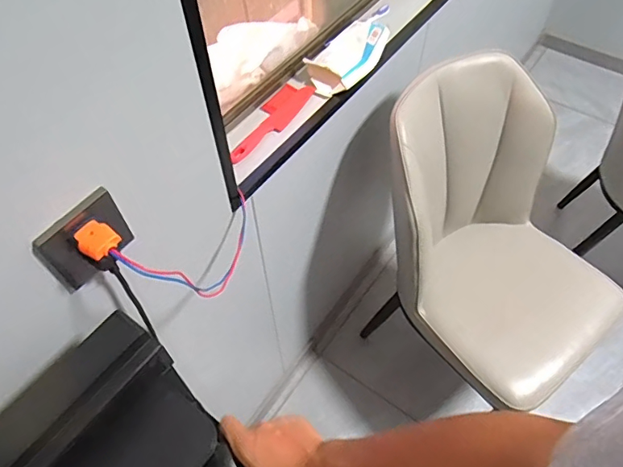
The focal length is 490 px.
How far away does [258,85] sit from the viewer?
33.34 inches

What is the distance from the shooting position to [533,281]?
1.213m

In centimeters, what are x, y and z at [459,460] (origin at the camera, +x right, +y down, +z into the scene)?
(11.3, 17.4, 37.2)

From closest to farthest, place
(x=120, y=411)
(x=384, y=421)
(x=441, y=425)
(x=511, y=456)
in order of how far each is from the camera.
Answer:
1. (x=511, y=456)
2. (x=441, y=425)
3. (x=120, y=411)
4. (x=384, y=421)

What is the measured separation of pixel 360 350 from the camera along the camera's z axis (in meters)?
1.592

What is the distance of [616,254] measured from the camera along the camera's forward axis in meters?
1.851

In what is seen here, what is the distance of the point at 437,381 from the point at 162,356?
123.3 centimetres

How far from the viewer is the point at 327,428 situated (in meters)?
1.377

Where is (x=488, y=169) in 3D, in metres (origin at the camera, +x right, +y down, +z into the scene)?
(0.423, -0.153, 1.165)

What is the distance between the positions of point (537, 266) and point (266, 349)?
2.477 feet

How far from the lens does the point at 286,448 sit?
1.696 ft

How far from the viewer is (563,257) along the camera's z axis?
4.048 feet

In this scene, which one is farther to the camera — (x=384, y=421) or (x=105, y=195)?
(x=384, y=421)

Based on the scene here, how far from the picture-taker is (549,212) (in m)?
1.940

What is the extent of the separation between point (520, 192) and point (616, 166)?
1.172 ft

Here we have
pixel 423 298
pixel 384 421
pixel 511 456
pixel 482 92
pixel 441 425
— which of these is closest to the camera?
pixel 511 456

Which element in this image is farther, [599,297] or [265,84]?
[599,297]

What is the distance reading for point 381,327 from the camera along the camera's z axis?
1.594 meters

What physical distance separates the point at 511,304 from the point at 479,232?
196mm

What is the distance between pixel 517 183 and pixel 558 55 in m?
1.675

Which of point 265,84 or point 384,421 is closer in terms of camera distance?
point 265,84

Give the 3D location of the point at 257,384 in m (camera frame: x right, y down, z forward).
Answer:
(-0.155, 0.434, 1.397)

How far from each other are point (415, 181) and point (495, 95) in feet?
0.999
